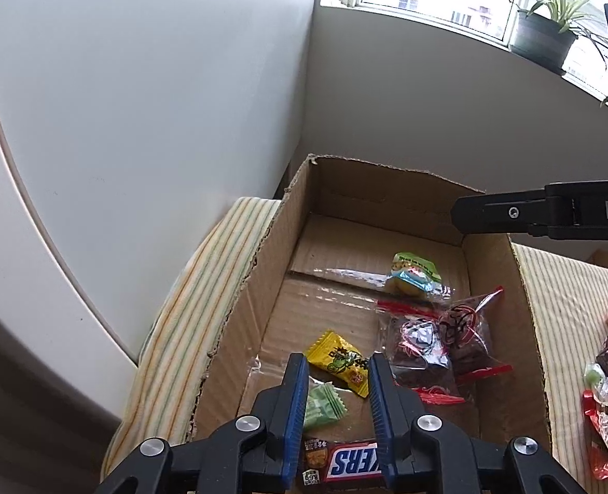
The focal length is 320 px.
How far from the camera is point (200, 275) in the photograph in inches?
9.39

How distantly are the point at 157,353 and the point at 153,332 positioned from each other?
15 mm

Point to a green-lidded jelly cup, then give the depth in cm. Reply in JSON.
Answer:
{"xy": [411, 273], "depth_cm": 21.4}

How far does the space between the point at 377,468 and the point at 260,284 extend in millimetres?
120

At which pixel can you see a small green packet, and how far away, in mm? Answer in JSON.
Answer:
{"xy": [323, 406], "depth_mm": 162}

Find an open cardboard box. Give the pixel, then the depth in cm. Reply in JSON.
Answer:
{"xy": [246, 299], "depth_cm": 16.3}

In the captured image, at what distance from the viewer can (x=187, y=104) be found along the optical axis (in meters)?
0.196

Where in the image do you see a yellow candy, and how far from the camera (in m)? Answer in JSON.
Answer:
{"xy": [338, 360], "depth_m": 0.183}

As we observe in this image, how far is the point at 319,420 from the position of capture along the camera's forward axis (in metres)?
0.156

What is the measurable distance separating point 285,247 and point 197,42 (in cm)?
16.3

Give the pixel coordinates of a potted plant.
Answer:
(548, 25)

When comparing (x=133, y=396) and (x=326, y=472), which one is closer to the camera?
(x=326, y=472)

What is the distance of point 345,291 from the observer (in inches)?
9.09

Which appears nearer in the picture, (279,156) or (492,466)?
(492,466)

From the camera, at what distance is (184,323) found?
20.5 cm

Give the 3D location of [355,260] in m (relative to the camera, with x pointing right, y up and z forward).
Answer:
(0.041, -0.011, 0.253)

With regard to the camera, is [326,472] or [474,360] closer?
[326,472]

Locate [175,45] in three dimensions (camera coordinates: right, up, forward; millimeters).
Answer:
(-81, 125, 156)

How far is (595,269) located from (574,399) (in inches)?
8.35

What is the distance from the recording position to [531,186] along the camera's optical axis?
63.4 centimetres

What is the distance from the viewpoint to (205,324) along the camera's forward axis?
0.207 metres

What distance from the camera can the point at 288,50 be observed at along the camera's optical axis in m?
0.413
